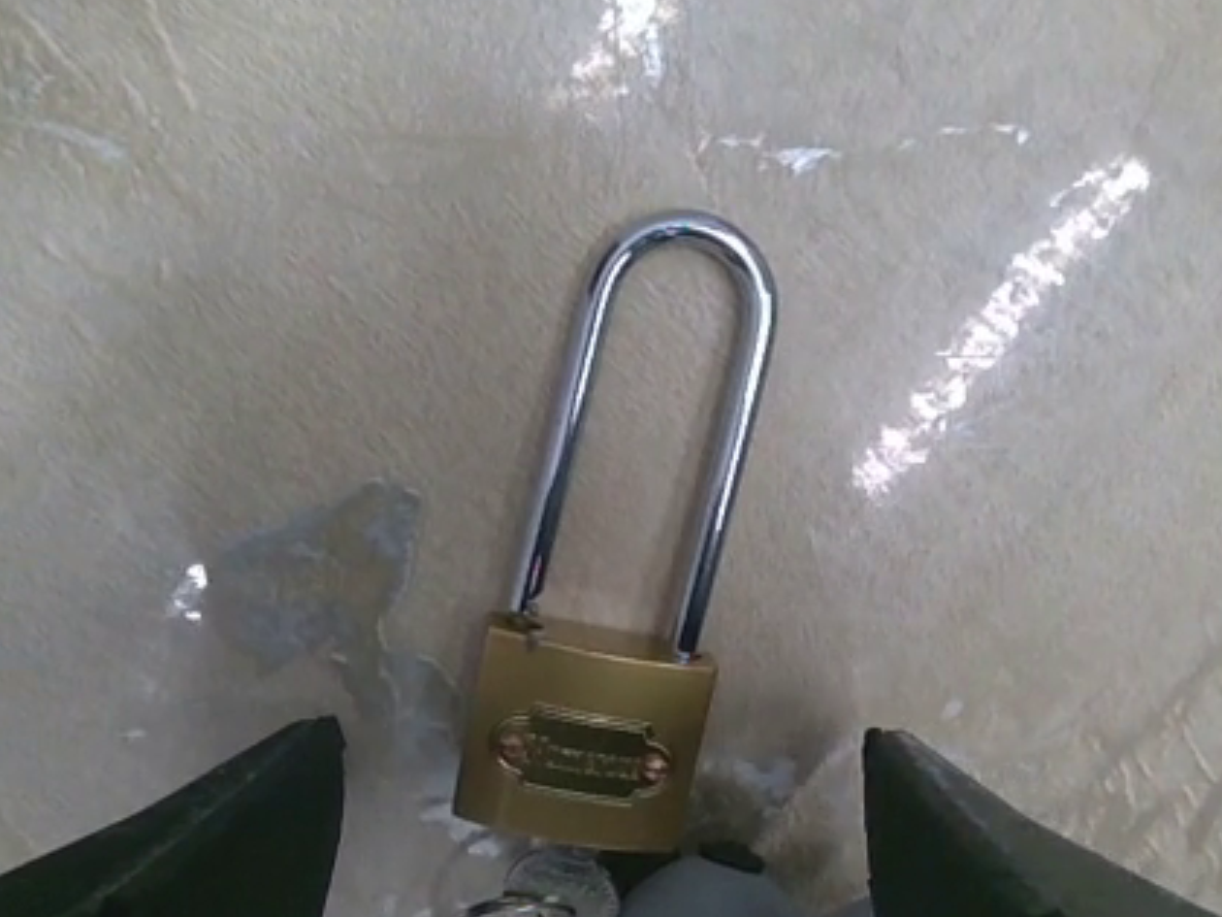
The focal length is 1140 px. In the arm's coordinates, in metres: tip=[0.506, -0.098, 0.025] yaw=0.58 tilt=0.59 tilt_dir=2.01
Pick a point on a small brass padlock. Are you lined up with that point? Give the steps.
Small brass padlock: pixel (589, 720)
Spot straight below the gripper: (598, 749)
Gap right in the image ≈ -0.001 m
Gap up in the image ≈ 0.006 m
Image right, in the arm's axes = (cos(yaw), sin(yaw)) = (cos(0.58), sin(0.58)) = (0.836, 0.548)
Image up, in the arm's axes = (-sin(yaw), cos(yaw)) = (-0.548, 0.836)
Move = gap right · image right + gap up · image up = -0.001 · (0.836, 0.548) + 0.006 · (-0.548, 0.836) = (-0.004, 0.004) m
Target = tip + move = (0.506, -0.098) + (-0.004, 0.004) = (0.502, -0.094) m
Distance to move = √((-0.004)² + 0.004²) = 0.006 m
Lined up (within 0.02 m)? 0.006 < 0.02, so yes
